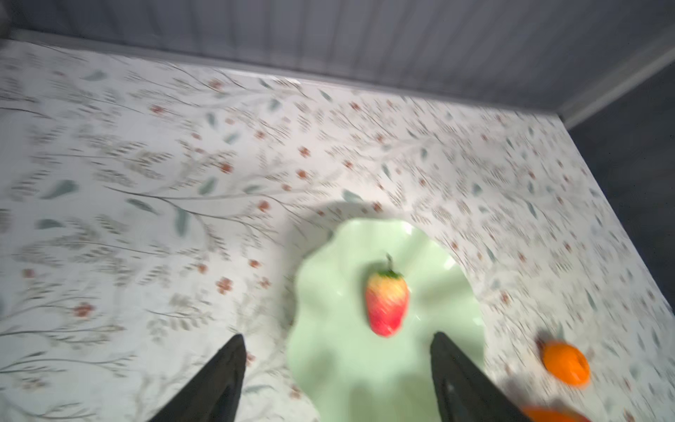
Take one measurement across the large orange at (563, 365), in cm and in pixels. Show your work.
Physical size ≈ 4.7 cm
Edge pixels: (556, 377), (576, 348)
Size in pixels = √((576 − 556)² + (377 − 348)²) = 35 px
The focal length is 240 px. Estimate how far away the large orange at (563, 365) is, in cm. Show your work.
Distance = focal length × physical size ÷ size in pixels = 240 × 4.7 ÷ 35 = 32.2 cm
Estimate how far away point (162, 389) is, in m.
0.23
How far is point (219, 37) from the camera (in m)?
0.40
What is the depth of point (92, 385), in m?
0.22
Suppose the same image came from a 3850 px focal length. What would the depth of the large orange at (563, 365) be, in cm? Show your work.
Distance = focal length × physical size ÷ size in pixels = 3850 × 4.7 ÷ 35 = 517.0 cm
